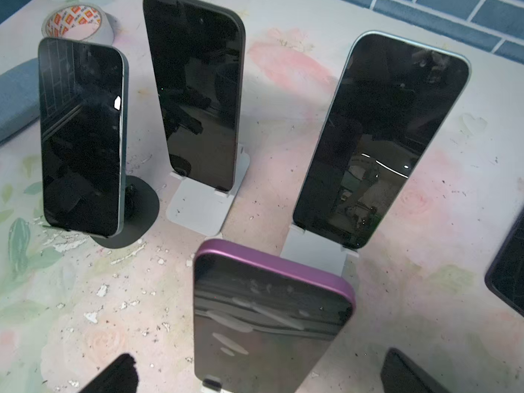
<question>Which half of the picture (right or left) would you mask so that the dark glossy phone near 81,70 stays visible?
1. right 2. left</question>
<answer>1</answer>
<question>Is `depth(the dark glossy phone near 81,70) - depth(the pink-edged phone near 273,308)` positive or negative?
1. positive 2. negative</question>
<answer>1</answer>
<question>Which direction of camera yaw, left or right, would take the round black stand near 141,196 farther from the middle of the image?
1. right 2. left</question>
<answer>1</answer>
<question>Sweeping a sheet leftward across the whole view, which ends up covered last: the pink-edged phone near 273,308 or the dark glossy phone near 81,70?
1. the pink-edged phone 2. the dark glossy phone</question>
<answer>2</answer>
